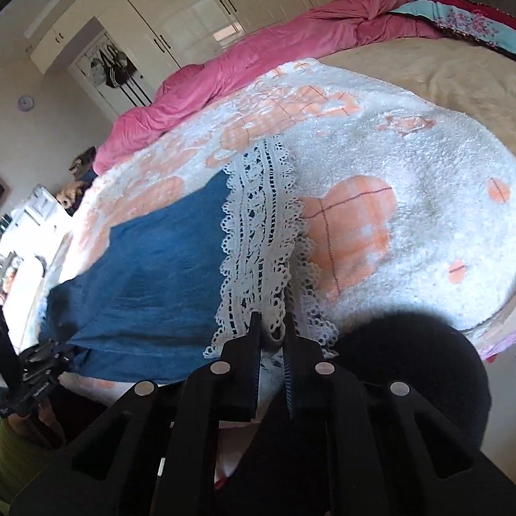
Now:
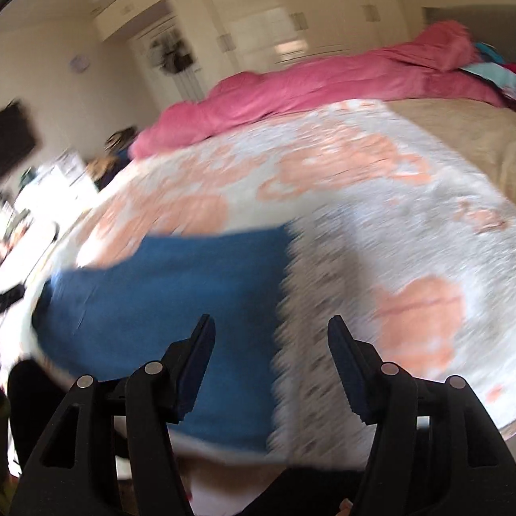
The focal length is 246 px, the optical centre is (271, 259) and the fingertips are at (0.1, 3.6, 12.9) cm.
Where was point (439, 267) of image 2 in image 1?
[361, 167]
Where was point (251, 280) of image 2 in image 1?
[196, 220]
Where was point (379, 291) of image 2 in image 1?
[305, 199]
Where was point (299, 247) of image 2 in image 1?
[232, 183]
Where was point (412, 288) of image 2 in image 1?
[336, 189]
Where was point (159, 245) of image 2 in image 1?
[129, 231]
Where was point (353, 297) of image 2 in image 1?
[282, 209]
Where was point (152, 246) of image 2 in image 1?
[120, 234]
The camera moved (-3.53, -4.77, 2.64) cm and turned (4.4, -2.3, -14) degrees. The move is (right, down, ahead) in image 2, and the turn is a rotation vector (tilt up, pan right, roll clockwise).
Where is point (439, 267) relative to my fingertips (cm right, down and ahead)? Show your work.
Match in image 1: (361, 167)
Lens distortion: too large to triangulate
Depth ≈ 16.2 cm
Right of the camera ≈ 13.3 cm
Down from the camera ≈ 0.6 cm
Offset = (right, down, depth) - fingertips = (13.3, 0.6, 16.2) - (0.1, 3.6, 12.9) = (13.2, -3.0, 3.3) cm
Between the fingers? no
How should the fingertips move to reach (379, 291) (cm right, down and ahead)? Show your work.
Match in image 1: (305, 199)
Lens distortion: small
With the camera's turn undone = (305, 199) rotated by (-4.4, 2.3, 14) degrees = (326, 229)
Disparity in y = 229 - 291 = -62 px
Pixels from centre = 229 - 259 = -30 px
Depth = (focal length × move down - pixels from centre × move ahead) / disparity = (246 × (-4.77) - (-30) × 2.64) / (-62) = (-1173.42 - (-79.2)) / (-62) = -1094.22 / (-62) = 17.6 cm
Right of the camera ≈ 8.3 cm
Down from the camera ≈ 2.5 cm
Offset = (right, down, depth) - fingertips = (8.3, 2.5, 17.6) - (0.1, 3.6, 12.9) = (8.2, -1.1, 4.7) cm
Between the fingers? no
